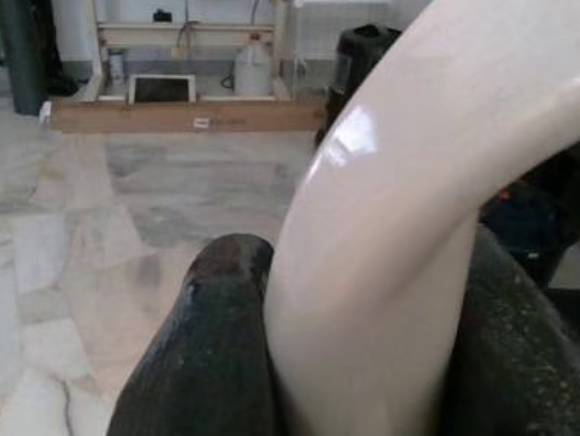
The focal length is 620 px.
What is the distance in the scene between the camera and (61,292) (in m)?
1.303

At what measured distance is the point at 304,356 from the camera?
6.2 cm

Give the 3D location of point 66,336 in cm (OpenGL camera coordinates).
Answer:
(-45.0, -23.7, -118.8)

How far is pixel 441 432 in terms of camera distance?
7.1cm

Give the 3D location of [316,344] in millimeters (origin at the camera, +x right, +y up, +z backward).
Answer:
(3, -13, -61)

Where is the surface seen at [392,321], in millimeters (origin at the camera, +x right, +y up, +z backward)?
(10, -10, -60)

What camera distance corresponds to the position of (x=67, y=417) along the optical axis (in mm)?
1018

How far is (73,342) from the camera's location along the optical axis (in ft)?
3.851

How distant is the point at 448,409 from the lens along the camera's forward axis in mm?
69

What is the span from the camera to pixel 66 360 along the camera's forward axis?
112.8 centimetres

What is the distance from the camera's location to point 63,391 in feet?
3.497

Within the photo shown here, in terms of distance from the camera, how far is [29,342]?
1.164 metres
